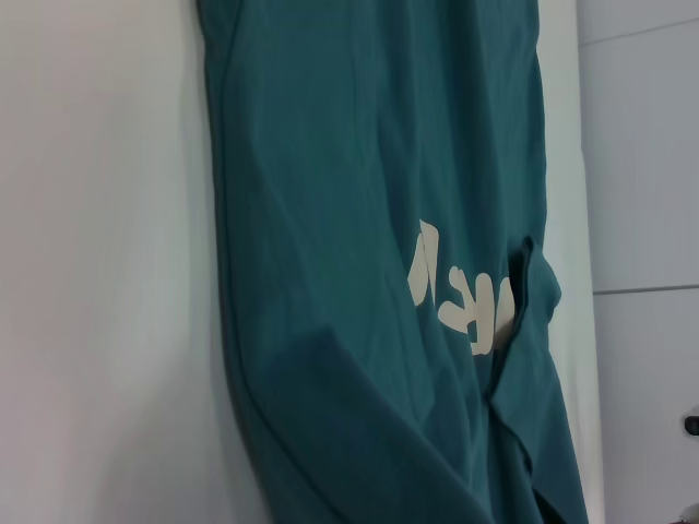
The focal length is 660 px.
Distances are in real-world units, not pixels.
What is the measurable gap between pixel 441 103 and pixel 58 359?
0.296 m

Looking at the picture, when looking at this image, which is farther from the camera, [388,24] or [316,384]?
[388,24]

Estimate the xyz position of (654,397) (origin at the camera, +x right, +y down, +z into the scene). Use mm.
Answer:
(410, 173, 883)

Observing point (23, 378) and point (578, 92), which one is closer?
point (23, 378)

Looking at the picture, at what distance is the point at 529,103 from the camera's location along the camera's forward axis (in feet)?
1.968

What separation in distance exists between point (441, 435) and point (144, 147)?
21.3cm

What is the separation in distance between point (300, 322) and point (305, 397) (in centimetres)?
2.3

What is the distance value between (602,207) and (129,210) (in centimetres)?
90.5

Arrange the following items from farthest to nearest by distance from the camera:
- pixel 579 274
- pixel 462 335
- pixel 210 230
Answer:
pixel 579 274
pixel 462 335
pixel 210 230

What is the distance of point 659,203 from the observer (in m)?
0.927

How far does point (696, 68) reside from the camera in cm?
94.2

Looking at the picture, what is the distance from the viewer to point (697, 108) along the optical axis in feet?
3.051

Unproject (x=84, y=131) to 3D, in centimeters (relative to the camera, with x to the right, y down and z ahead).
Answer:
(-5.9, -3.1, 15.4)

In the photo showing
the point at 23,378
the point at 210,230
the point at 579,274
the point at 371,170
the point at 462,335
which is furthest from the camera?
the point at 579,274

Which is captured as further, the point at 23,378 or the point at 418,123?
the point at 418,123

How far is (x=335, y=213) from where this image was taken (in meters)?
0.249

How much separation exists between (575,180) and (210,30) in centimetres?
73.8

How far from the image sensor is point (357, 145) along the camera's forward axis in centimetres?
27.2

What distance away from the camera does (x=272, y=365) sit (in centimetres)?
19.6

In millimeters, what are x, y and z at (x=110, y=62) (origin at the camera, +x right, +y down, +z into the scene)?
(-56, -50, 164)

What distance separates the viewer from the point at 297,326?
0.202 metres

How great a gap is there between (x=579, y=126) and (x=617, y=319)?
0.275 meters

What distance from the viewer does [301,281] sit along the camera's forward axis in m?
0.206
